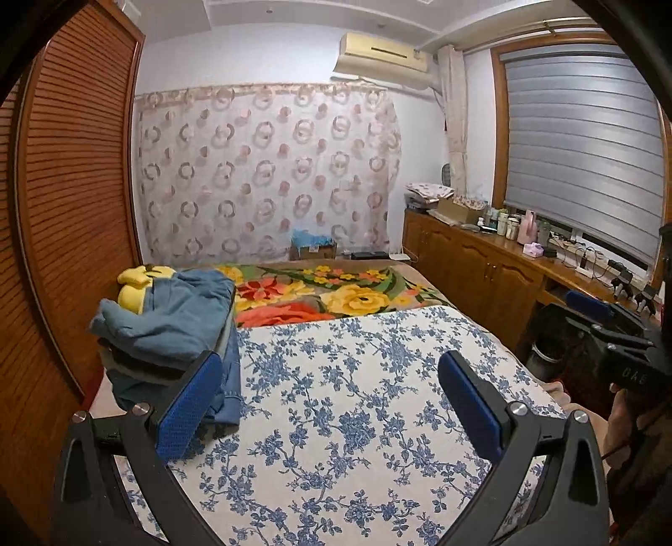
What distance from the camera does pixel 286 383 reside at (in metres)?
0.37

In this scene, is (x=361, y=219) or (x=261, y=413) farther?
(x=361, y=219)

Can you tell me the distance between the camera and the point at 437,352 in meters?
0.44

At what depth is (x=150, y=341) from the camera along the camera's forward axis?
21.6 cm

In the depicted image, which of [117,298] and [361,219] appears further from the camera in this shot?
[361,219]

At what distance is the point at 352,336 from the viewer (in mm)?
487

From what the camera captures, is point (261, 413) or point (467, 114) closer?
point (261, 413)

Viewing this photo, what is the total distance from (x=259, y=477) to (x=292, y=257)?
1.91 metres

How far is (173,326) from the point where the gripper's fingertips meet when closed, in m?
0.20

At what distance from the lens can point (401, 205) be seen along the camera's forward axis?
2.23 meters

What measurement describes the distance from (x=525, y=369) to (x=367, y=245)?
198.0cm

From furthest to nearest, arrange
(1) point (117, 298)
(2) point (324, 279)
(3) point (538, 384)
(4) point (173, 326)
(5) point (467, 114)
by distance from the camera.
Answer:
(5) point (467, 114), (2) point (324, 279), (1) point (117, 298), (3) point (538, 384), (4) point (173, 326)

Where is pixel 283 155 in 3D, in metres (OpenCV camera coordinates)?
(-0.354, -1.002, 1.845)

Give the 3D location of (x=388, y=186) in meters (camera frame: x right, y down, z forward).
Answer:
(0.524, -0.846, 2.124)

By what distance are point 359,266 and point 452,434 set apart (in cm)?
133.8

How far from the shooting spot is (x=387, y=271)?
152.4 centimetres

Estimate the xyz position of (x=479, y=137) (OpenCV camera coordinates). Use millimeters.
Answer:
(1262, -1222, 1662)

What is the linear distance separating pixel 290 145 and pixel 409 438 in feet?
6.72

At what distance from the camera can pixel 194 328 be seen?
26.2 centimetres

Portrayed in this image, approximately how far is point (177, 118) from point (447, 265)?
2404mm

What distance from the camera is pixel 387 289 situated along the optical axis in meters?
1.28

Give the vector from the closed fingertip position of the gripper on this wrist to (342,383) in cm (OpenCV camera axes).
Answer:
(2.2, 11.8, 24.4)

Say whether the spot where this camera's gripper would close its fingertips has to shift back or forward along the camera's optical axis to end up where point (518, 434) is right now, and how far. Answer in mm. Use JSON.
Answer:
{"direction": "back", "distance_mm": 80}

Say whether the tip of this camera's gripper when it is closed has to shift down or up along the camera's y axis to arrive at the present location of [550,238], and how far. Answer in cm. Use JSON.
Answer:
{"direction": "up", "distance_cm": 32.3}

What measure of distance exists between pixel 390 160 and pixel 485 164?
0.83m

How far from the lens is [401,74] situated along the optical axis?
164.2cm

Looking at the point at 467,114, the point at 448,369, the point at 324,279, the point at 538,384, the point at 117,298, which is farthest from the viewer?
the point at 467,114
